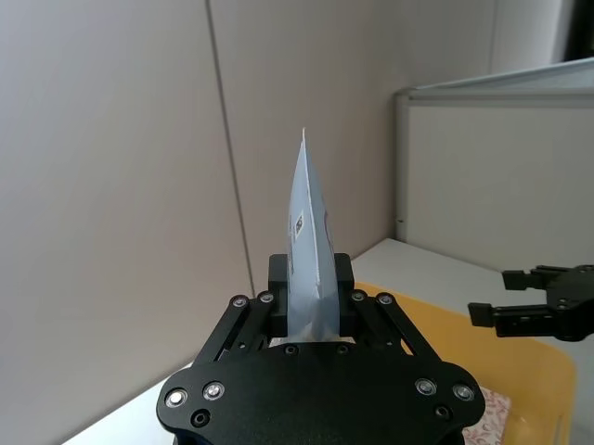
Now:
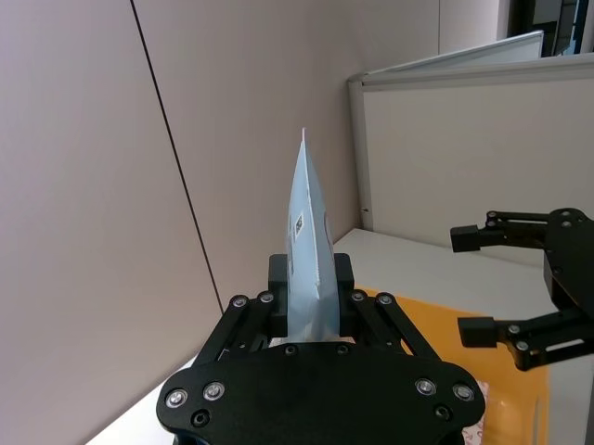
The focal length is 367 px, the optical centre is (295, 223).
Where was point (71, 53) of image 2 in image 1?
[154, 55]
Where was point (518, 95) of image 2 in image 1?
[566, 121]
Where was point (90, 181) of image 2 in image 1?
[156, 168]
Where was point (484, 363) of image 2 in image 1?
[507, 380]
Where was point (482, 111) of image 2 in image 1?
[527, 133]
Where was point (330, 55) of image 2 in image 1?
[381, 69]
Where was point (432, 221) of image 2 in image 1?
[467, 237]
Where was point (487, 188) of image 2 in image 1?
[526, 210]
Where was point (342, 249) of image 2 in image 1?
[373, 257]
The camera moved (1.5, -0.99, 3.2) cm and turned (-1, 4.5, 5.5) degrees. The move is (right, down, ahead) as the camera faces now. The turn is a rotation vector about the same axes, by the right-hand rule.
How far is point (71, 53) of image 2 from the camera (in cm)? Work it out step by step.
Same point in image 1: (154, 55)
Lens distortion: small
Without the rotation = (154, 55) rotated by (1, -4.5, -5.5) degrees = (102, 57)
Parallax in x = 102 − 71 = 31 px
Pixels from centre = 102 − 295 = -193 px
Depth = (focal length × move right − pixels from centre × move ahead) ÷ parallax = (367 × 1.5 − (-193) × 3.2) ÷ 31 = (550.5 − (-617.6)) ÷ 31 = 1168.1 ÷ 31 = 37.7 cm
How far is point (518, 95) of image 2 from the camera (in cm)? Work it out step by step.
Same point in image 1: (566, 121)
Lens distortion: small
Without the rotation = (566, 121) rotated by (1, -4.5, -5.5) degrees = (515, 96)
Parallax in x = 515 − 518 = -3 px, too small to triangulate
Depth by eye ≈ 57.9 cm
